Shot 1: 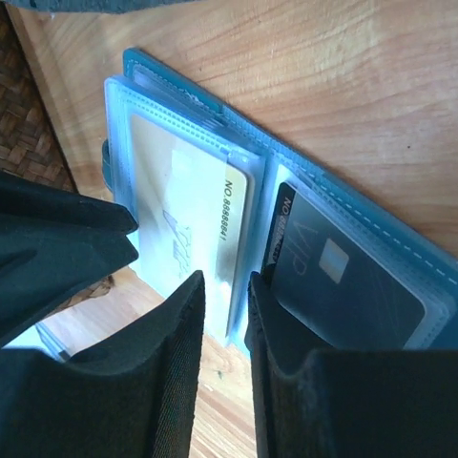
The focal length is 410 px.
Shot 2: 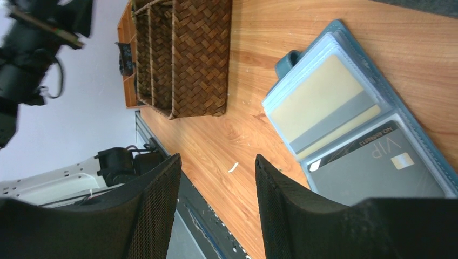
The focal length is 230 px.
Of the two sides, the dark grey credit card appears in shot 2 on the right.
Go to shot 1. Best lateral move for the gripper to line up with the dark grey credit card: right.
